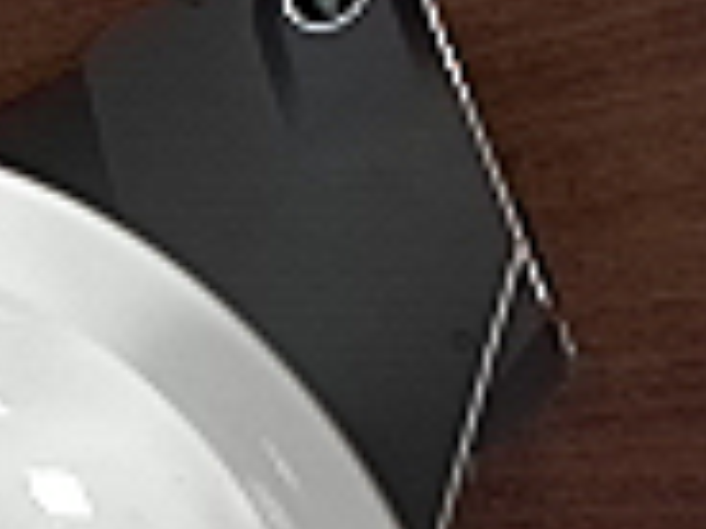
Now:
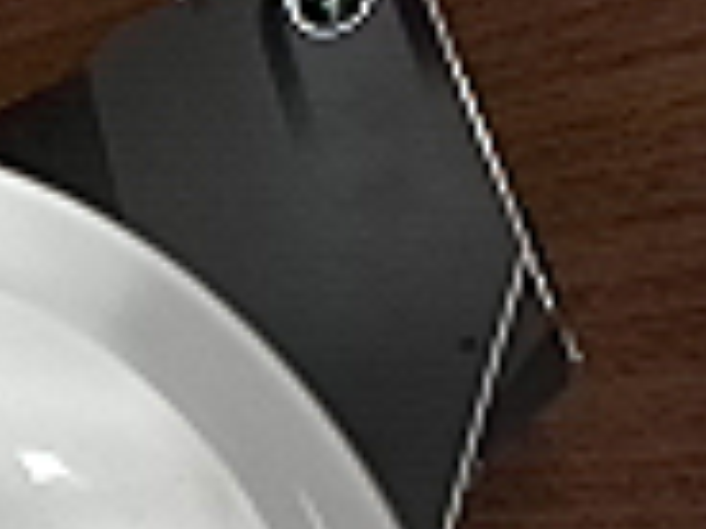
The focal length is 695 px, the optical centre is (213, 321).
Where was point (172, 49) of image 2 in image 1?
[167, 46]
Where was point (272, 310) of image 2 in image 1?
[269, 309]
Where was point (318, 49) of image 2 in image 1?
[311, 42]
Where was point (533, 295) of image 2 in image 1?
[525, 288]
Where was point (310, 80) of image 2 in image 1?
[304, 76]
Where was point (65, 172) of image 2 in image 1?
[62, 172]
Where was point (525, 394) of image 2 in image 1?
[522, 392]
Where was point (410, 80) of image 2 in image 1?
[404, 72]
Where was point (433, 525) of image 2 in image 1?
[430, 523]
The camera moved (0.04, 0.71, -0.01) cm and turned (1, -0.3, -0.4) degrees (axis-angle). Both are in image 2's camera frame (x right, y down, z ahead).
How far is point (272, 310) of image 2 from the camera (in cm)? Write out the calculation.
In image 1: (269, 309)
Lens distortion: small
With the camera's turn undone = (269, 309) rotated by (-1, 0.3, 0.4) degrees = (273, 322)
Shift in y = 322 - 310 = 12 px
Pixels from centre = 322 - 321 = 1 px
Depth = (focal length · move down - pixels from centre · move ahead) / shift = (695 · 0.71 - 1 · (-0.01)) / 12 = (493.45 - (-0.01)) / 12 = 493.46 / 12 = 41.1 cm
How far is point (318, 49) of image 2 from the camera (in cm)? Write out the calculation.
In image 1: (311, 42)
Lens distortion: small
With the camera's turn undone = (311, 42) rotated by (-1, 0.3, 0.4) degrees = (316, 56)
Shift in y = 56 - 49 = 7 px, too small to triangulate
Depth by eye ≈ 42.7 cm
